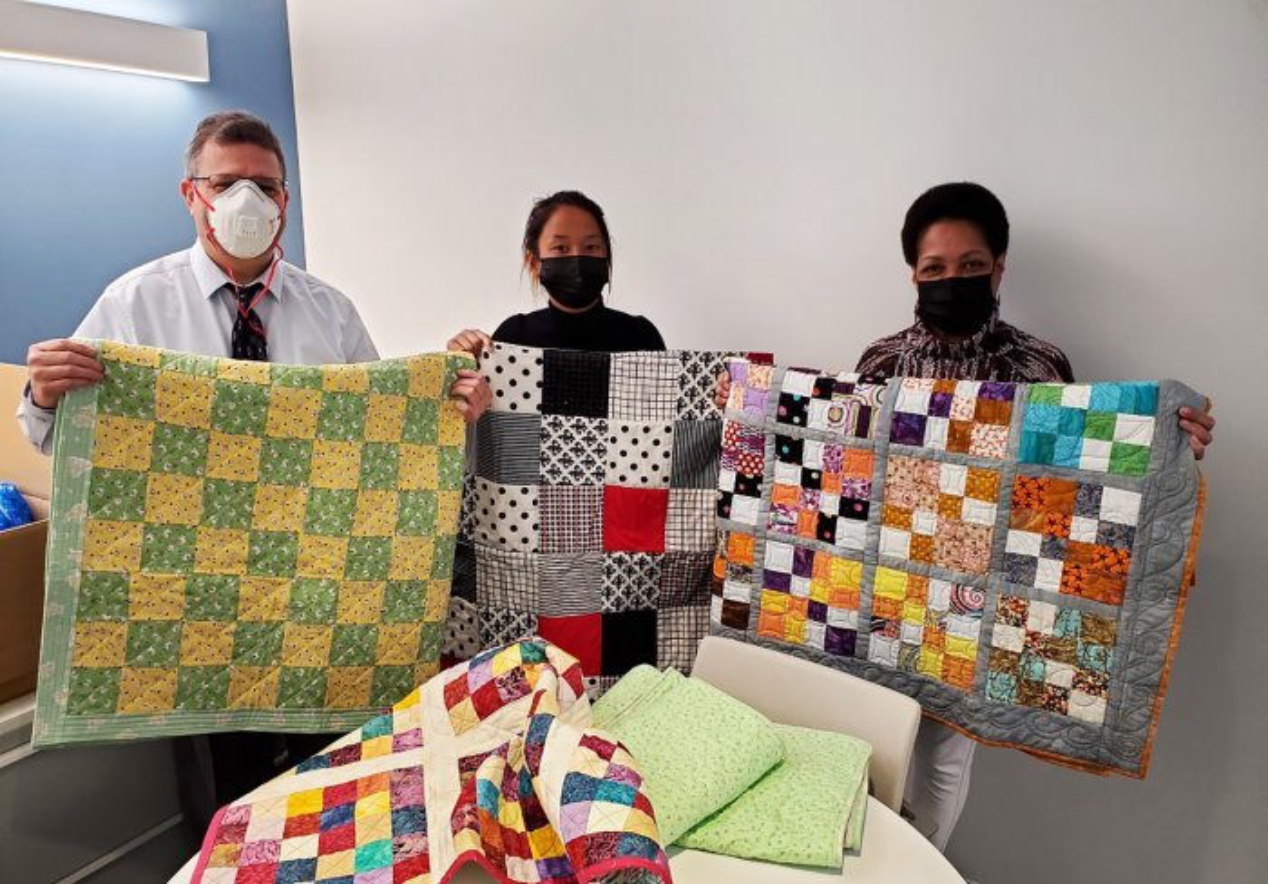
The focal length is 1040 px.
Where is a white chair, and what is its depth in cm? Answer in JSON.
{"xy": [817, 703], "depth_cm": 143.6}
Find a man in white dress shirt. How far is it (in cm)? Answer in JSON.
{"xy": [220, 323], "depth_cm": 161.1}
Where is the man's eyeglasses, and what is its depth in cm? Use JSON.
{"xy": [230, 180], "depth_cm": 155.8}
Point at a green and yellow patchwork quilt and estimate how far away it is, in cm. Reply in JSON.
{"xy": [245, 546], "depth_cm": 146.5}
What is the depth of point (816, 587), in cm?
153.5
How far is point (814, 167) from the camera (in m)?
1.88
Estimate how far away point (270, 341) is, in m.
1.66
